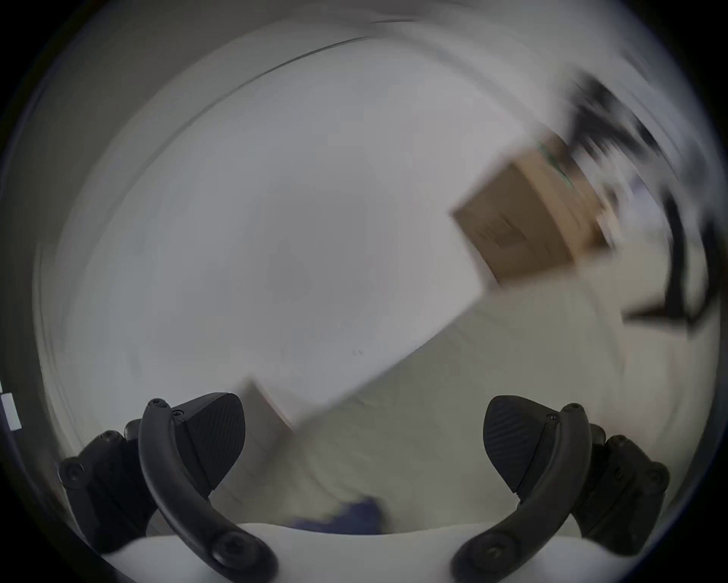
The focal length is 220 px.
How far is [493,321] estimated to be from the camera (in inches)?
32.27

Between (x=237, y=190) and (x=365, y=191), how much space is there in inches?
32.64

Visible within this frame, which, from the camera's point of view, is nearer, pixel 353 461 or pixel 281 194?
pixel 353 461

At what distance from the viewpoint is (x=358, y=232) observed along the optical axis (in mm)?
1146

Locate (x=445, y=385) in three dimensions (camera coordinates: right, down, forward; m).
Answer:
(0.266, 0.308, 0.638)

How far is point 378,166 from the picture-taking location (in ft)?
3.77

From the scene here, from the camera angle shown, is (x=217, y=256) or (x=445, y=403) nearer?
(x=445, y=403)

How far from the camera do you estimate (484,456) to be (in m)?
0.30

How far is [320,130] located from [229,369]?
163.4 centimetres

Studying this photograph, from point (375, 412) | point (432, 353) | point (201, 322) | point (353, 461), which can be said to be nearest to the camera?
point (353, 461)

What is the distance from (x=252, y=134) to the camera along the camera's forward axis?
114.9 cm

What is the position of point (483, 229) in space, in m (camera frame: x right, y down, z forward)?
(0.658, -0.348, 1.050)

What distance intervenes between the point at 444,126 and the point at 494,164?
0.45 metres

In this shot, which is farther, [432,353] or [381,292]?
[381,292]

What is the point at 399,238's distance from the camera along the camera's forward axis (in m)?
1.15

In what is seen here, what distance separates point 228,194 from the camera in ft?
3.70

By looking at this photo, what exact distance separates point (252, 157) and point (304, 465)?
5.583ft

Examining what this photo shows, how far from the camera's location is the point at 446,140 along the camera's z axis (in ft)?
3.82

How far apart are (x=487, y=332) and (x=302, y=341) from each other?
91.0 centimetres

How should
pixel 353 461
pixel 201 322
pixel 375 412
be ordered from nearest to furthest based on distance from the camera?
pixel 353 461 → pixel 375 412 → pixel 201 322

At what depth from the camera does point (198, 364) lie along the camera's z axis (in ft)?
3.56

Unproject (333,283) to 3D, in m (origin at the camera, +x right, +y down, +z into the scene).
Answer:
(-0.168, -0.046, 1.135)

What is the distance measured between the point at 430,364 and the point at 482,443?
1.660ft
